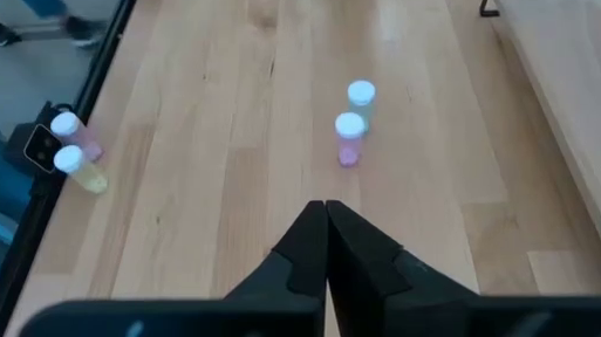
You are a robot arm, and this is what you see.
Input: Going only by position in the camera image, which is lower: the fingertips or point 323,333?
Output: Point 323,333.
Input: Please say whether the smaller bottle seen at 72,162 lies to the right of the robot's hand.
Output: No.
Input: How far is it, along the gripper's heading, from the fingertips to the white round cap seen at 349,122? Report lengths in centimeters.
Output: 24.5 cm.
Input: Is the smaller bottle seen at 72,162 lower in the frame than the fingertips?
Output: No.
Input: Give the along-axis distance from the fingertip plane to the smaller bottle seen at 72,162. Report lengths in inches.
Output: 9.5 in.
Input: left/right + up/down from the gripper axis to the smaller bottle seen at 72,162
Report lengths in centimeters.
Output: Left: 22.7 cm, down: 8.3 cm.
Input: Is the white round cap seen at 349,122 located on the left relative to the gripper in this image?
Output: No.
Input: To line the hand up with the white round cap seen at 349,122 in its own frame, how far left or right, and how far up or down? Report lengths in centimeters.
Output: Right: 4.2 cm, down: 4.4 cm.
